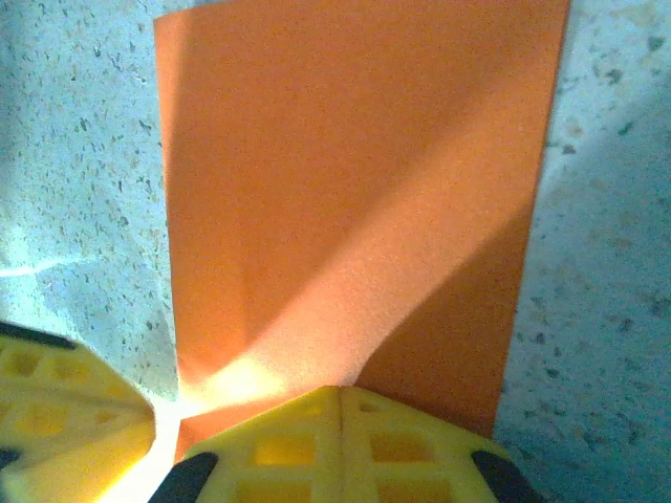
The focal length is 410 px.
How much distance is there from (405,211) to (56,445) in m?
0.104

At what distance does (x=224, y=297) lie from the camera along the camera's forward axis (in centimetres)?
11.3

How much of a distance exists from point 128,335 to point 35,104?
103mm

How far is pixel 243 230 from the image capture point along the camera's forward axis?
10.3 cm

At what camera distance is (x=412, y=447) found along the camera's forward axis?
0.072m

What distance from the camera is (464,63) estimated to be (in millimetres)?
65

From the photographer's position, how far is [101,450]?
0.111 m

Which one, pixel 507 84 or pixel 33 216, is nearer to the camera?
pixel 507 84

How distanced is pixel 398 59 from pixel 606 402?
2.57 inches

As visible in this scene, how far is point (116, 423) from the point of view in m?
0.116

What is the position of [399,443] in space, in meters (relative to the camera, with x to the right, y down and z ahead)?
(0.011, 0.033, 0.071)

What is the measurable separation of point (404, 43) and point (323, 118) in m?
0.021

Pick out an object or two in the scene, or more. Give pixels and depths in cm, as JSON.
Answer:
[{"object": "paper", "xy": [356, 178], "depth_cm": 8.1}]

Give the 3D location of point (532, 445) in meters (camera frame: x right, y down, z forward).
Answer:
(0.034, 0.033, 0.070)

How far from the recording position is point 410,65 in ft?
0.231

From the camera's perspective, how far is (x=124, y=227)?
0.140m

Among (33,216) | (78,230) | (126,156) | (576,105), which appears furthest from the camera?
(33,216)

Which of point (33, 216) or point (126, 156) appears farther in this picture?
point (33, 216)
